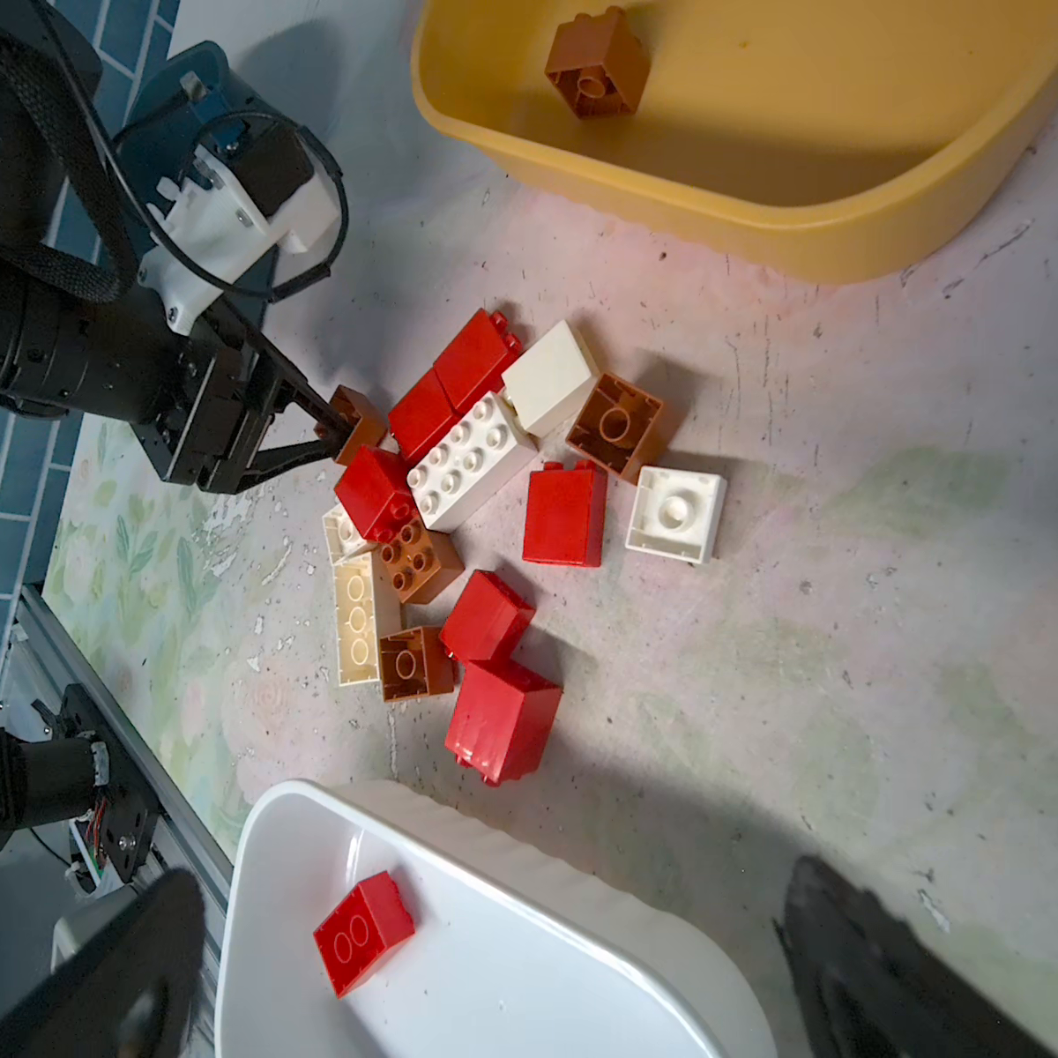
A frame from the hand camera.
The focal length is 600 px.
1. Measure the red lego at (366, 927) for me, longest side. (Unit: millimeters) Just the number.
54
